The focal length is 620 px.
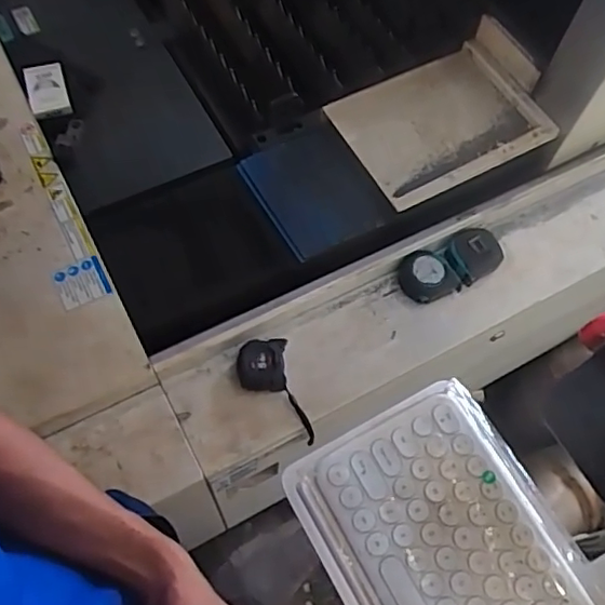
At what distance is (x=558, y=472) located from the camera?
142.3cm

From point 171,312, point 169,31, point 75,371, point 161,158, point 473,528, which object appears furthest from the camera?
point 169,31

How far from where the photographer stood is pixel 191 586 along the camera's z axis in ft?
1.671

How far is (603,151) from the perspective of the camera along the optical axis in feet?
3.526

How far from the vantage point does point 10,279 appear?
0.861 m

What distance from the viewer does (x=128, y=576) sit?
512 mm

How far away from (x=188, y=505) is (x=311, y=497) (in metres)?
0.795

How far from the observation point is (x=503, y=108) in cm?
102.9

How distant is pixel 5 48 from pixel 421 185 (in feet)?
2.467

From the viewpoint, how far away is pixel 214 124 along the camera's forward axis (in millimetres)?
1063

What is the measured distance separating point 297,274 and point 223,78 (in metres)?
0.418

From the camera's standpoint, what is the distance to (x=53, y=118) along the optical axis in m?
0.995

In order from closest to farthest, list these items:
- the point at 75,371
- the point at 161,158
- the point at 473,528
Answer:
the point at 473,528
the point at 75,371
the point at 161,158

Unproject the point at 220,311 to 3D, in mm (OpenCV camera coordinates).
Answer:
(-120, 14, 914)

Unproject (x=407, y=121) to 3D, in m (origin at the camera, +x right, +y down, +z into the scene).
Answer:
(0.172, -0.295, 1.010)

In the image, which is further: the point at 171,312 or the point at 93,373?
the point at 171,312

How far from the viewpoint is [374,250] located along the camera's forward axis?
0.991 m

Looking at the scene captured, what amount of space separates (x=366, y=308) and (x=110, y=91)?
22.77 inches

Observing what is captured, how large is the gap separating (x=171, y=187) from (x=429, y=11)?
713mm

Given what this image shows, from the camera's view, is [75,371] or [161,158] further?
[161,158]

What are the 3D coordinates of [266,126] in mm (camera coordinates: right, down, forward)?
(-61, -298, 1050)

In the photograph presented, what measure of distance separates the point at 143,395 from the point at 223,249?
241 millimetres

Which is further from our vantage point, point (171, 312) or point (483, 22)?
point (483, 22)
